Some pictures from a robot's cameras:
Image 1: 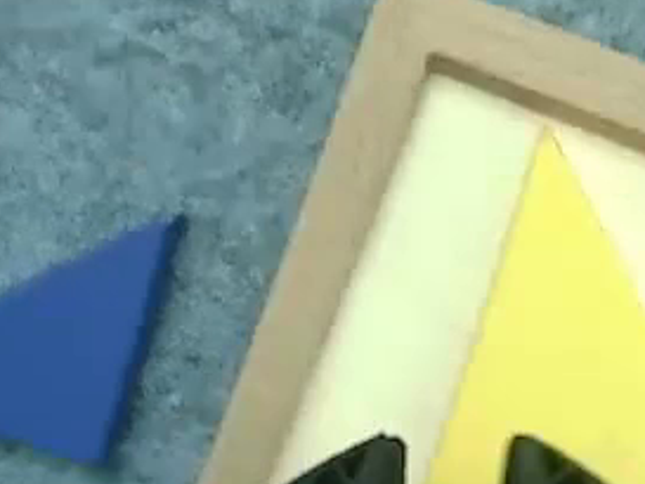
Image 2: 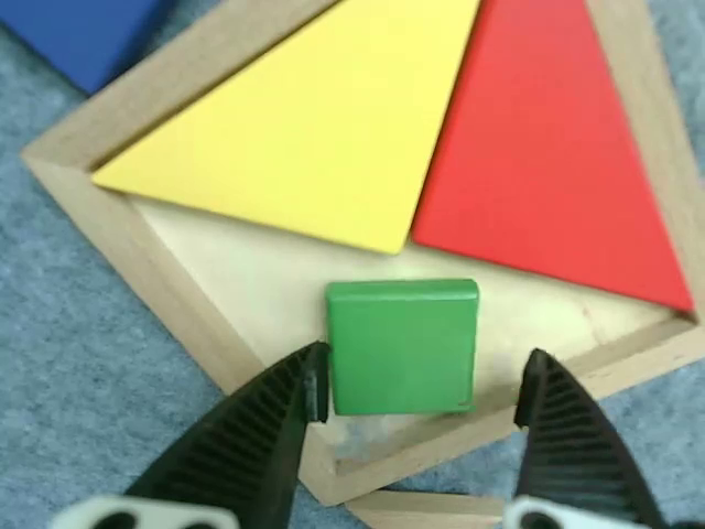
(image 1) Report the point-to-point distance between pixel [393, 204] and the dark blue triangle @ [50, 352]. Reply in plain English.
Best guess: 62 mm.
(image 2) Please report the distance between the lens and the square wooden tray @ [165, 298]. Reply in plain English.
Approximately 118 mm.
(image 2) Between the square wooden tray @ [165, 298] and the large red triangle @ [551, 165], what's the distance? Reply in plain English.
Looks like 92 mm.
